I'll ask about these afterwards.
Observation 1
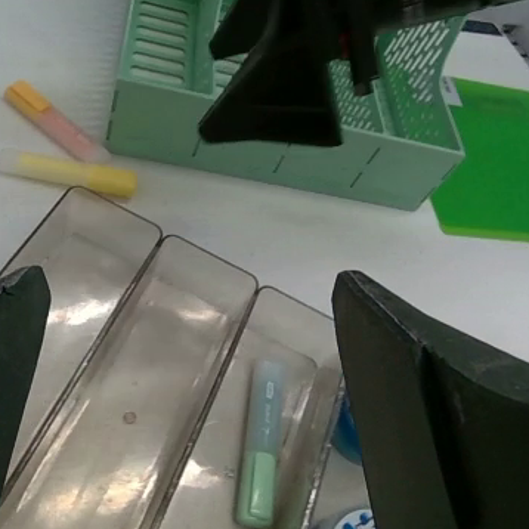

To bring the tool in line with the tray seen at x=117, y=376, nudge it left.
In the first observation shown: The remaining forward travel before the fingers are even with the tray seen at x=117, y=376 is 9.3 centimetres.
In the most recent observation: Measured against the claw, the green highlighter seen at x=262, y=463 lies right.
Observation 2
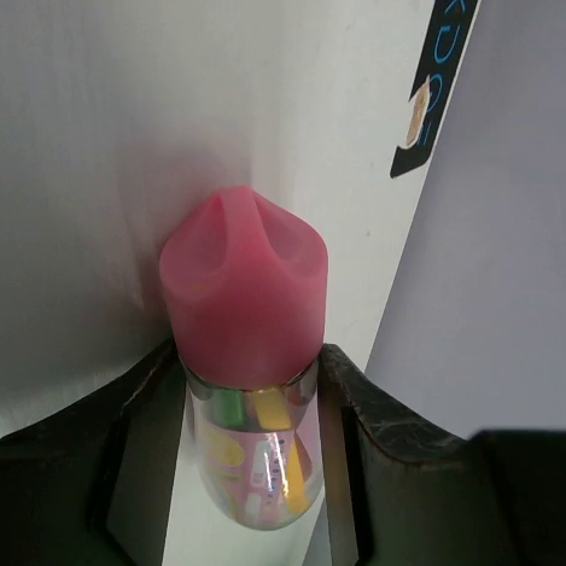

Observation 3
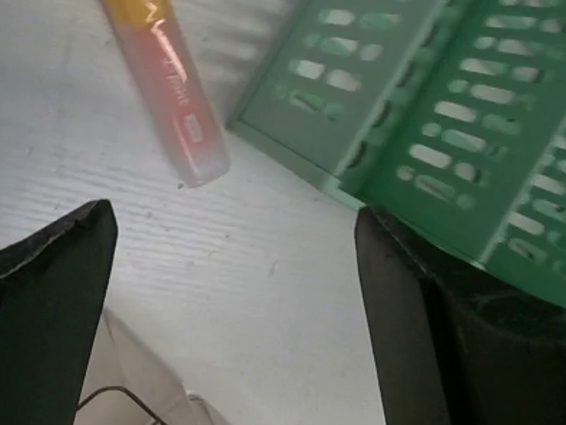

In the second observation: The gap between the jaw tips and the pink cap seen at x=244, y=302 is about 4.5 centimetres.
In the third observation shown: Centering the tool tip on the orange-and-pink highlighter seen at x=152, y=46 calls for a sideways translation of 3.5 centimetres left.
